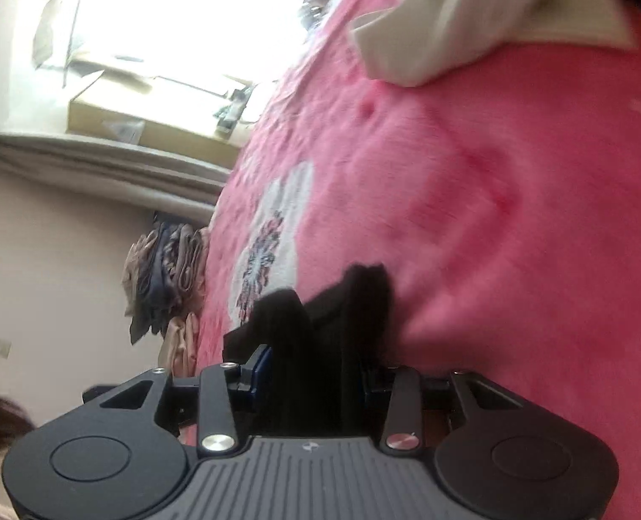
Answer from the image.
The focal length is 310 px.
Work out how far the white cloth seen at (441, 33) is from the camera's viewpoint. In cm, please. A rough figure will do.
12 centimeters

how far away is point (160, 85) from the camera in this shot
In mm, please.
1910 millimeters

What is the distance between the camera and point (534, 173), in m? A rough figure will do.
0.09 meters

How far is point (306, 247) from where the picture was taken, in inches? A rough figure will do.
9 inches

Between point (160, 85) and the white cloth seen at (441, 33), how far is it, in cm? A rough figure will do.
250 centimeters

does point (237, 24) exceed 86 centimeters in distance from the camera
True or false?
true

